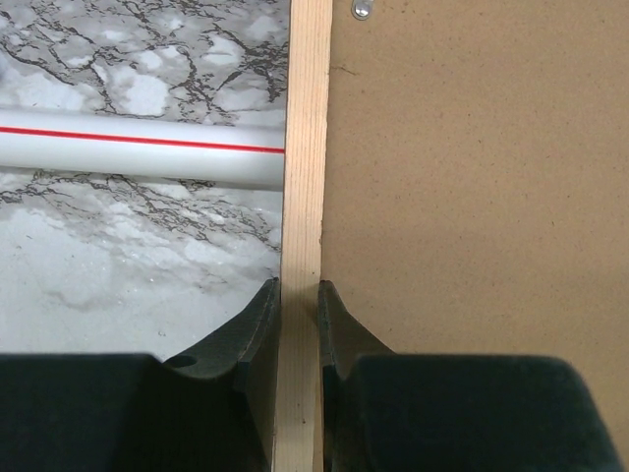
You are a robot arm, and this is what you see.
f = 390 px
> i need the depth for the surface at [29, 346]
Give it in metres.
Roughly 0.182 metres.
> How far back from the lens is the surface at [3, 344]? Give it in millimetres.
Looks like 181 millimetres.
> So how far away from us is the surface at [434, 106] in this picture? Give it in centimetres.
The depth is 15.6 centimetres.
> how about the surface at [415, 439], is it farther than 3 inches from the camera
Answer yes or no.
no
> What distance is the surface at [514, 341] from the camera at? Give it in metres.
Estimated at 0.170 metres.
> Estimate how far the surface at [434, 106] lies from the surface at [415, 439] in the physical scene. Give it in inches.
About 5.9 inches, straight-line.
